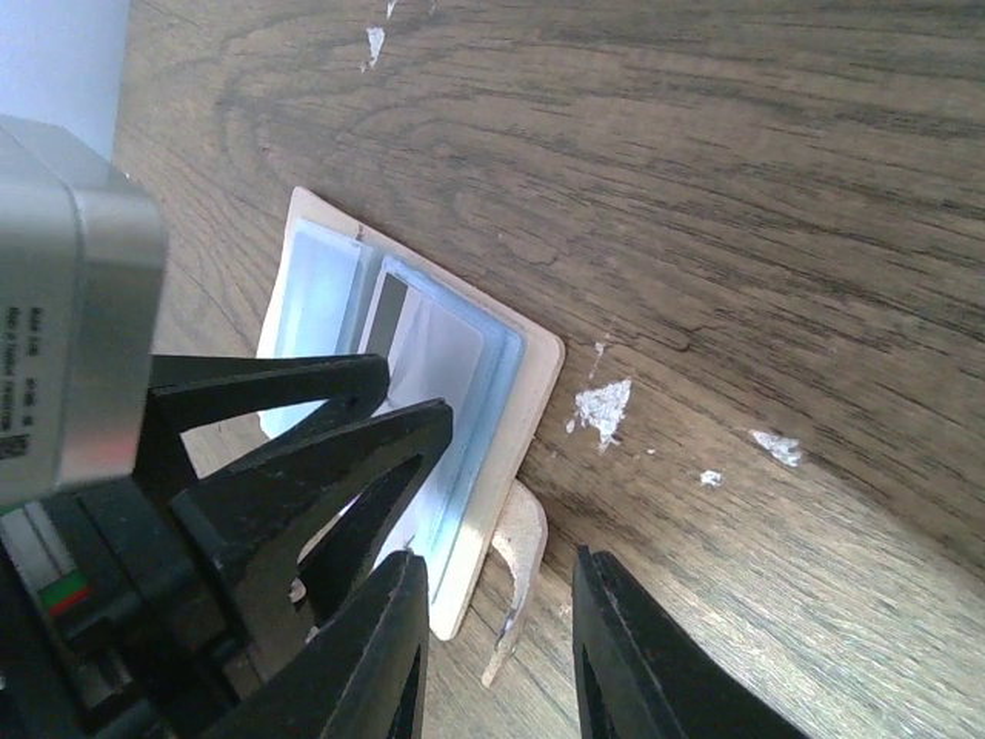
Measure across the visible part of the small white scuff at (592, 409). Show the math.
Physical size ≈ 1.3 cm
Edge pixels: (575, 404), (623, 418)
Size in pixels = sqrt((623 - 575)^2 + (418 - 404)^2) = 50 px
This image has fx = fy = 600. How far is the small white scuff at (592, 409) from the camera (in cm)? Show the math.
Depth = focal length * physical size / size in pixels = 600 * 1.3 / 50 = 15.6 cm
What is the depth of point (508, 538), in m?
0.170
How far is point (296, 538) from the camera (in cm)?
11.3
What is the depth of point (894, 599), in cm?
10.6
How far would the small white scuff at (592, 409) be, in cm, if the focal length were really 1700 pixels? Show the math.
Depth = focal length * physical size / size in pixels = 1700 * 1.3 / 50 = 44.2 cm
